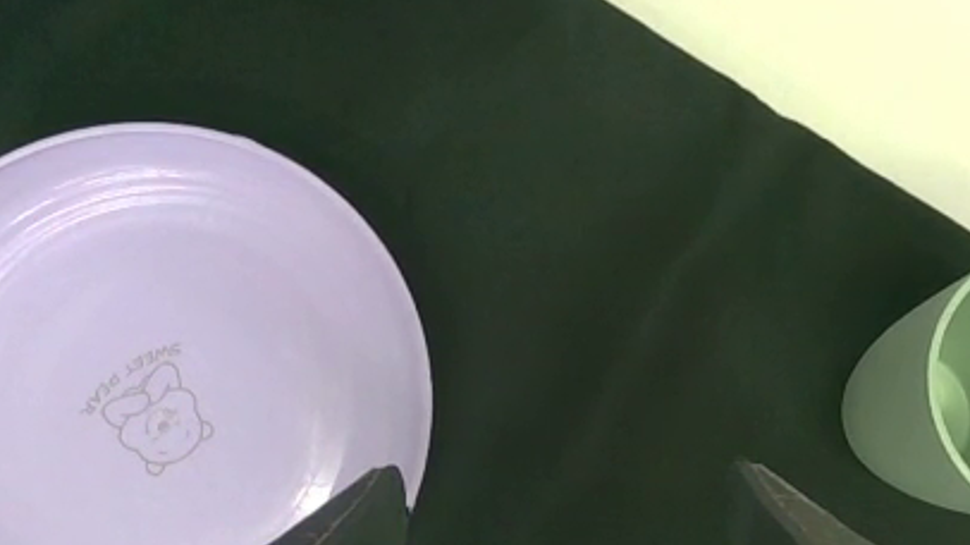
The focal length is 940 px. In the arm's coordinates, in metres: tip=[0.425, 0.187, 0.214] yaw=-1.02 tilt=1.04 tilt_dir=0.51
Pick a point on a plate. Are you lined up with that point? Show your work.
Plate: pixel (120, 362)
Spot straight below the gripper: (533, 512)
Gap right in the picture ≈ -0.148 m
Gap up in the picture ≈ 0.053 m
Picture right, in the arm's axes = (cos(yaw), sin(yaw)) = (cos(-1.02), sin(-1.02)) = (0.523, -0.852)
Picture up, in the arm's axes = (-sin(yaw), cos(yaw)) = (0.852, 0.523)
Move = gap right × picture right + gap up × picture up = -0.148 × (0.523, -0.852) + 0.053 × (0.852, 0.523) = (-0.032, 0.154) m
New position = tip + move = (0.425, 0.187) + (-0.032, 0.154) = (0.393, 0.341) m
Length of the move = √((-0.032)² + 0.154²) = 0.157 m
Lined up (within 0.02 m)? 0.157 ≥ 0.02, so no
